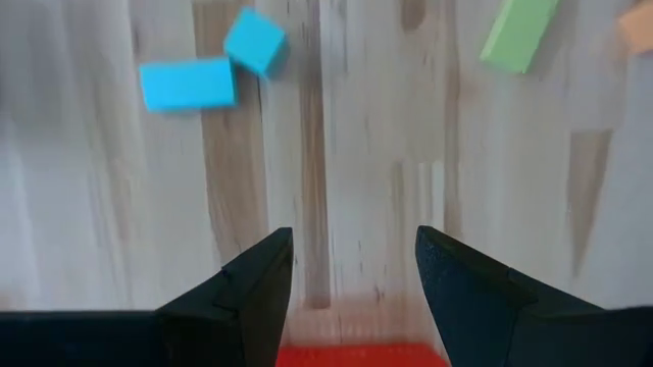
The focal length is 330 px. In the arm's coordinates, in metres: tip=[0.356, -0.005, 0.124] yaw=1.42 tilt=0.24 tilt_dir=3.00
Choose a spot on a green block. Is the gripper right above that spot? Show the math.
Green block: pixel (519, 34)
Going straight down, the gripper lands at: (344, 193)
Gap right in the picture ~ 0.118 m
Gap up in the picture ~ 0.109 m
Picture right, in the arm's axes = (cos(yaw), sin(yaw)) = (cos(1.42), sin(1.42)) = (0.150, 0.989)
Picture up, in the arm's axes = (-sin(yaw), cos(yaw)) = (-0.989, 0.150)
Move = gap right * picture right + gap up * picture up = 0.118 * (0.150, 0.989) + 0.109 * (-0.989, 0.150) = (-0.090, 0.133) m
New position = tip + move = (0.356, -0.005) + (-0.090, 0.133) = (0.266, 0.128) m
Distance to move = sqrt((-0.090)**2 + 0.133**2) = 0.161 m
Lined up (within 0.02 m)? 0.161 >= 0.02, so no
